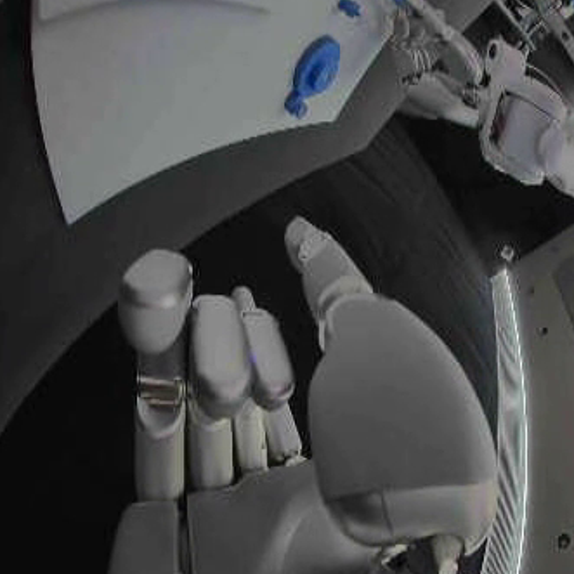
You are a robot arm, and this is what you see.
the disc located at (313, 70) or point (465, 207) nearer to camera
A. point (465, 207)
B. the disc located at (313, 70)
B
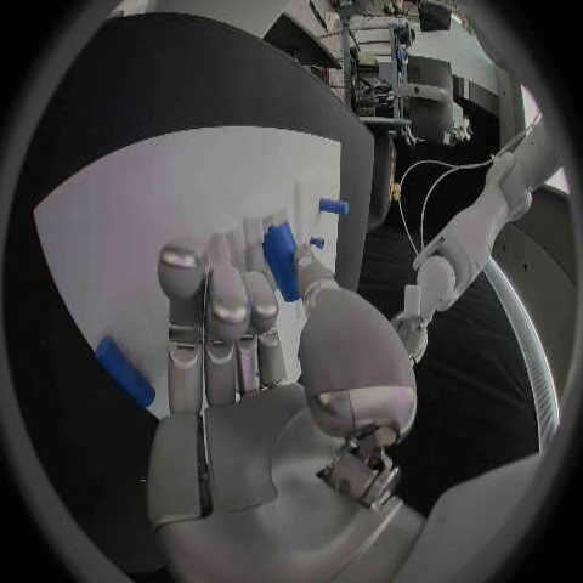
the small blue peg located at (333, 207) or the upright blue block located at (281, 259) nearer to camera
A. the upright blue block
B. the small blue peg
A
